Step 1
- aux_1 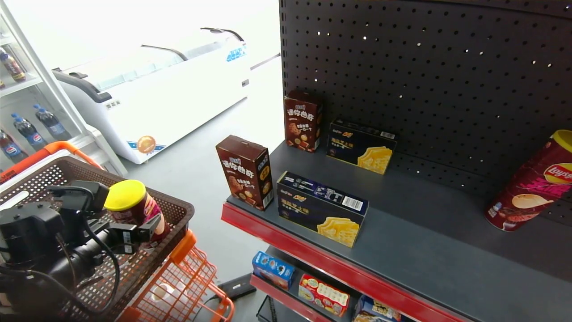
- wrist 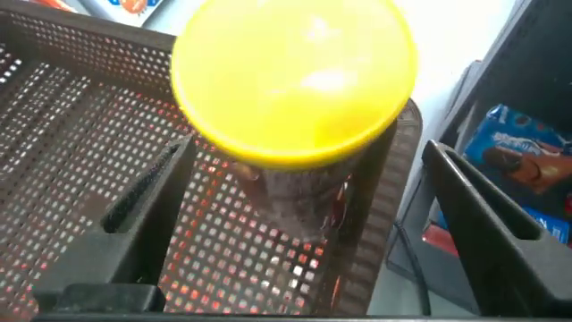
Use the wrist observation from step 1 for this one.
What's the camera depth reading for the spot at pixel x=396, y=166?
21 centimeters.
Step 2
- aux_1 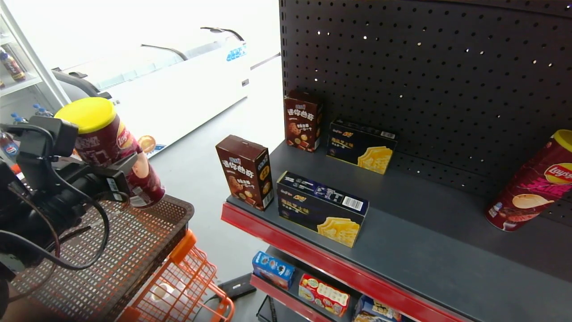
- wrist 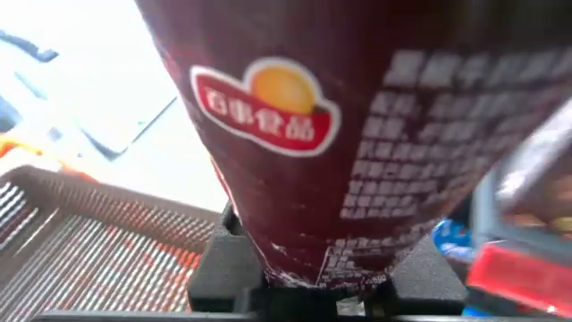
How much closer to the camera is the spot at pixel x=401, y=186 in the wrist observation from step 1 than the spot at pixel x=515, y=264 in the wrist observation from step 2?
4 centimeters.
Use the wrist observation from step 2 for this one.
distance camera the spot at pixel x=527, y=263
24 centimeters.
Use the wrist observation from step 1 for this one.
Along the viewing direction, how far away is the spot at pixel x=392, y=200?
20 centimeters.
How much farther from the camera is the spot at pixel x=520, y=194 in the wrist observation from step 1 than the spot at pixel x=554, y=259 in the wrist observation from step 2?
27 centimeters.
